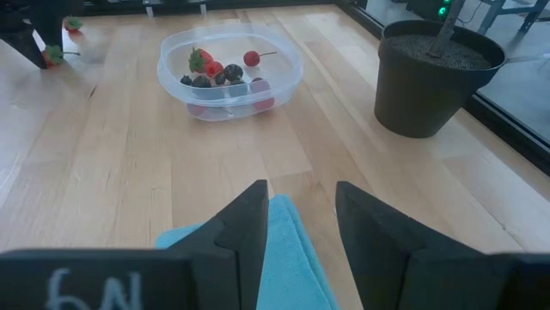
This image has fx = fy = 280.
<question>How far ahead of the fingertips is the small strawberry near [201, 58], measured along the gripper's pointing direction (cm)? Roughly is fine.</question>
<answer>30 cm.</answer>
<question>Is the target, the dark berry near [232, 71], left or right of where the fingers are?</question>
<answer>Left.</answer>
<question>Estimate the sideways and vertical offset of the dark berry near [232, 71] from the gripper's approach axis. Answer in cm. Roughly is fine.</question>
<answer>Left: 7 cm, up: 3 cm.</answer>
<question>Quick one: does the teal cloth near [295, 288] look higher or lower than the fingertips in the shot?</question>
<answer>Lower.</answer>
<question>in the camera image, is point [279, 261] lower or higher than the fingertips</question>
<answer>Lower.</answer>
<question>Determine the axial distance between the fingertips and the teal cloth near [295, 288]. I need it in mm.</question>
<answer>42 mm.</answer>
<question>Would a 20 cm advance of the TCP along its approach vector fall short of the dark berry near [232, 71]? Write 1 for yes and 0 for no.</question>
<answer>1</answer>
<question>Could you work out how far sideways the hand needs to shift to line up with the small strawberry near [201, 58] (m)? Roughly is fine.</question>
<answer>Left: 0.11 m.</answer>
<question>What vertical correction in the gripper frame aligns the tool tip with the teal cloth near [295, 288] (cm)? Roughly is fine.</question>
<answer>Down: 9 cm.</answer>
